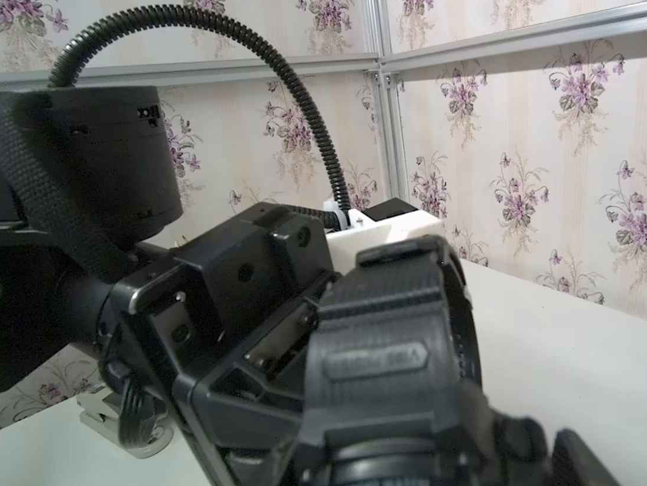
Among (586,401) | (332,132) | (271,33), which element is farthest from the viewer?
(332,132)

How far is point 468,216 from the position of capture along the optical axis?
76.3 cm

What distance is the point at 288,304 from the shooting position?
0.159 m

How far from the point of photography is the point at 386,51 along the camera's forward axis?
825 millimetres

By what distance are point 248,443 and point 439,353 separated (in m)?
0.084

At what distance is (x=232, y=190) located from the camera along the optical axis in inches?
30.71

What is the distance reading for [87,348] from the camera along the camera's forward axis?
7.90 inches

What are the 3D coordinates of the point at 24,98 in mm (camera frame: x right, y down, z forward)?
(-91, -43, 151)

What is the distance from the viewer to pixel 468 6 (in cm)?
64.0

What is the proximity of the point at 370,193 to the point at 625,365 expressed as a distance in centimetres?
60.5

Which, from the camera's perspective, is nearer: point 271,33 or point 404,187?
point 271,33

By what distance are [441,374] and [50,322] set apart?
18.8 cm

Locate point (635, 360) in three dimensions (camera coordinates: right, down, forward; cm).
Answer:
(38.9, 14.0, 42.3)

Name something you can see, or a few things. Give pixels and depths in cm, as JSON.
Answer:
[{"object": "black resin-strapped sport watch", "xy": [399, 413], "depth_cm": 7.3}]

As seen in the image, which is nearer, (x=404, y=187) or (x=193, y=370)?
(x=193, y=370)

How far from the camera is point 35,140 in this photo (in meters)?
0.151

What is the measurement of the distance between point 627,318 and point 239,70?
2.393 feet

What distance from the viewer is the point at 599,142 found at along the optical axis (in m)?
0.504
